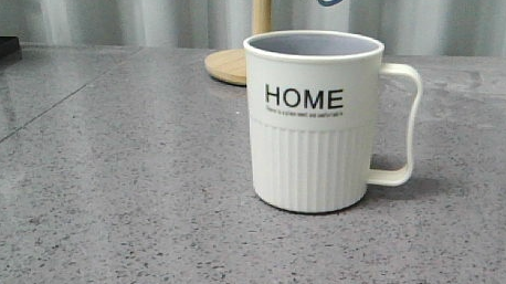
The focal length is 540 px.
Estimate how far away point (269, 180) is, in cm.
33.5
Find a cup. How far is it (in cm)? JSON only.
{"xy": [316, 117], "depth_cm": 30.6}
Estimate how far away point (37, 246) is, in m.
0.293
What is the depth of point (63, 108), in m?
0.498
